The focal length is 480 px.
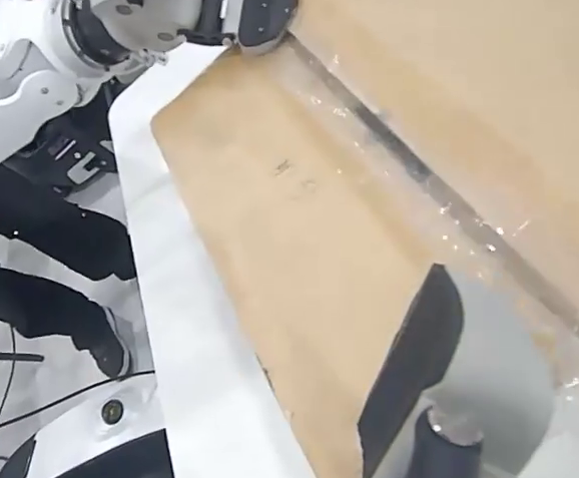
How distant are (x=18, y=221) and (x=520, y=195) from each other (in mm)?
984

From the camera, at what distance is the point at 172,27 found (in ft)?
1.097

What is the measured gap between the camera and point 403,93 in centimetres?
26.8

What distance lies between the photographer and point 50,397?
1.343 metres

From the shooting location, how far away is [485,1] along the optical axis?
26.8cm

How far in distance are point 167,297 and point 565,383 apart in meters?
0.396

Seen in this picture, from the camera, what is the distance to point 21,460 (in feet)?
2.987

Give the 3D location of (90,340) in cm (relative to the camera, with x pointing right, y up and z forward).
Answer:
(-51.2, -27.6, 117.6)

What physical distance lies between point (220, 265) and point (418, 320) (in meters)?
0.208

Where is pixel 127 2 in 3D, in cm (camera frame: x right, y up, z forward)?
(-10.4, 15.1, 30.1)

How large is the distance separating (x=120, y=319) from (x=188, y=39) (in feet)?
3.679

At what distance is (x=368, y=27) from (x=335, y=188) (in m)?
0.103

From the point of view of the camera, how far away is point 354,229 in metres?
0.259

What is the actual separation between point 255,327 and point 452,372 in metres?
0.192

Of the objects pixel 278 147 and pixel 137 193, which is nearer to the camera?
pixel 278 147

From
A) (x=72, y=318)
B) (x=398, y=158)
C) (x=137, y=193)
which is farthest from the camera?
(x=72, y=318)

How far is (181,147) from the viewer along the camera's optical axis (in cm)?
34.9

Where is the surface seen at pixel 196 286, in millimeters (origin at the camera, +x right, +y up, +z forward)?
(-99, -56, 500)

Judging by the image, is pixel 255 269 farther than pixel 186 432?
No

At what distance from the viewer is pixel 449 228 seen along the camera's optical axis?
9.36 inches

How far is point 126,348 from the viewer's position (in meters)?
1.254

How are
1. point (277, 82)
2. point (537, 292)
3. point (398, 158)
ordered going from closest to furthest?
point (537, 292) < point (398, 158) < point (277, 82)

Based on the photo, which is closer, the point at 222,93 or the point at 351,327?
the point at 351,327
